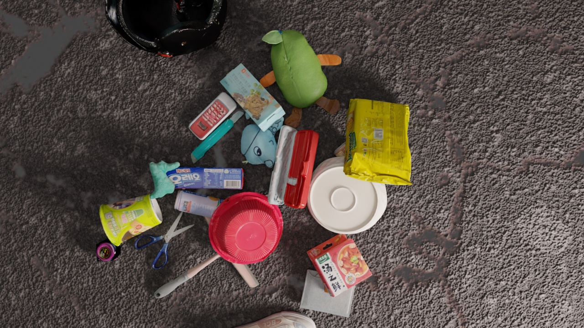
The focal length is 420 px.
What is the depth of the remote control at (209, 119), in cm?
109.3
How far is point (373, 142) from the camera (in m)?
0.978
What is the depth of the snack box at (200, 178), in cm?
107.1
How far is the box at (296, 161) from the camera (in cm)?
104.9
